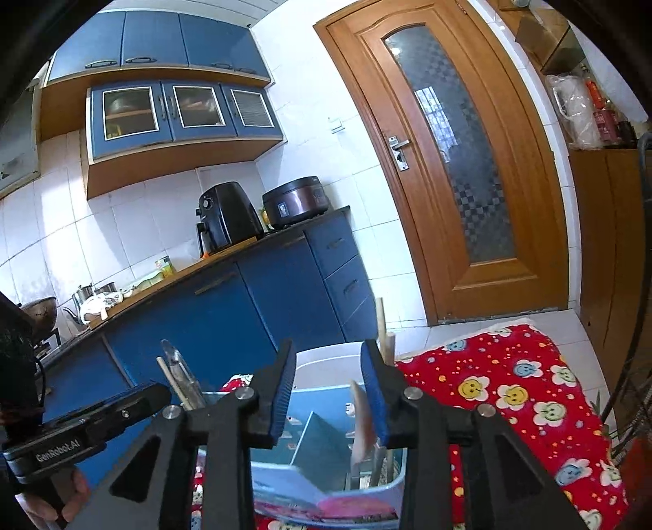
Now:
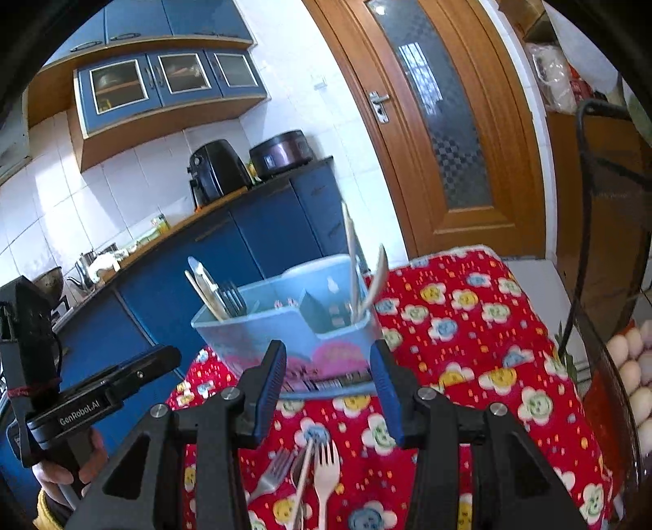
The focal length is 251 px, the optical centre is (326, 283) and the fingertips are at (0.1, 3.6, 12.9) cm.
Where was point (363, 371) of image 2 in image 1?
[385, 515]
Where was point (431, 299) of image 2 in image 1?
[471, 396]
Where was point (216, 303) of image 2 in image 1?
[195, 399]
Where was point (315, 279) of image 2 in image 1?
[327, 399]
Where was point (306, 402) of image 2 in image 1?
[308, 527]
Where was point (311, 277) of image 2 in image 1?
[322, 395]
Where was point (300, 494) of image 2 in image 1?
out of view
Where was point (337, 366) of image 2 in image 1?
[352, 512]
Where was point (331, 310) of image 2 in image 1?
[348, 435]
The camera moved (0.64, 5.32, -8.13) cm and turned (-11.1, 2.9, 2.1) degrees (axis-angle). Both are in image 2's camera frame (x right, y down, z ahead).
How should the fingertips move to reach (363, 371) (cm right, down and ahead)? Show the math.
Match in image 1: (385, 515)
Lens distortion: too large to triangulate
Depth by eye ≈ 23.2 cm
Right of the camera ≈ 3.6 cm
Down from the camera ≈ 8.6 cm
Offset = (right, down, depth) − fingertips = (3.6, 8.6, 23.2) − (0.1, 3.6, 12.9) = (3.5, 5.0, 10.3) cm
Between the fingers? no
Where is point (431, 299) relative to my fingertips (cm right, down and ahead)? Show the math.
Match in image 1: (471, 396)
Lens distortion: too large to triangulate
Depth by eye ≈ 34.0 cm
Right of the camera ≈ 15.1 cm
Down from the camera ≈ 2.3 cm
Offset = (right, down, depth) − fingertips = (15.1, 2.3, 34.0) − (0.1, 3.6, 12.9) = (15.0, -1.3, 21.1) cm
Between the fingers? no
